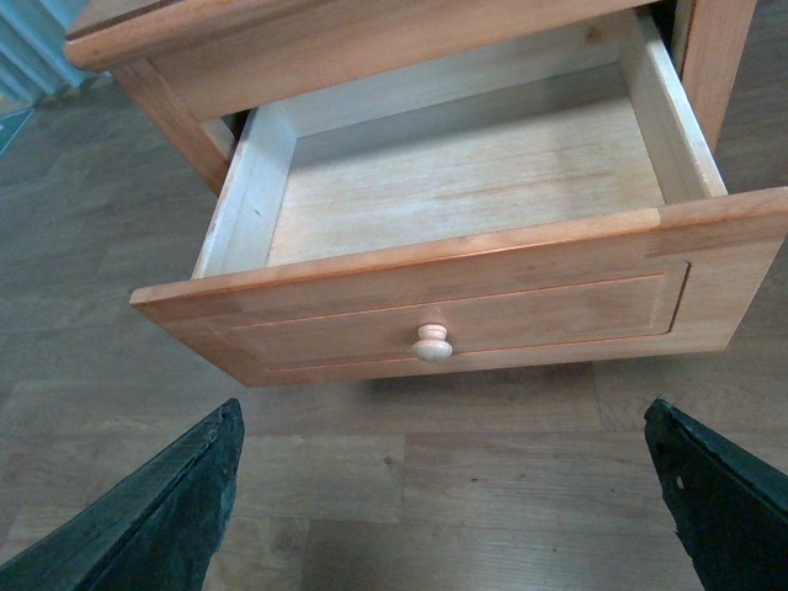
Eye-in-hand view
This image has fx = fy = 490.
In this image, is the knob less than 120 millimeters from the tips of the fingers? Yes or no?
No
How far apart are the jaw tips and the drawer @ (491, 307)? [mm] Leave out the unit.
197
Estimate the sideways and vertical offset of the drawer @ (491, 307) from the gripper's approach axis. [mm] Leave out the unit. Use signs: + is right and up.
[49, -78]
